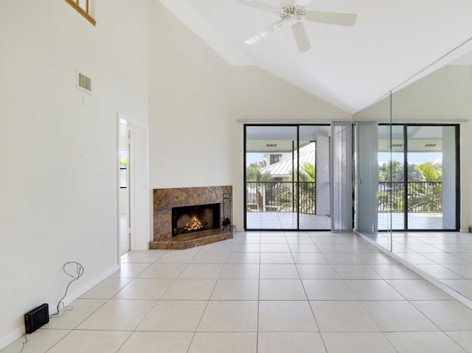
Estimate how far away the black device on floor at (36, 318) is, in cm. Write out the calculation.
Endpoints: (48, 304), (25, 333)
Physical span ≈ 31.0 cm
Span in pixels = √((48 - 25)² + (333 - 304)²) = 37 px
Focal length ≈ 250 px
Distance from the camera = focal length × physical span / span in pixels = 250 × 31.0 / 37 = 209.5 cm
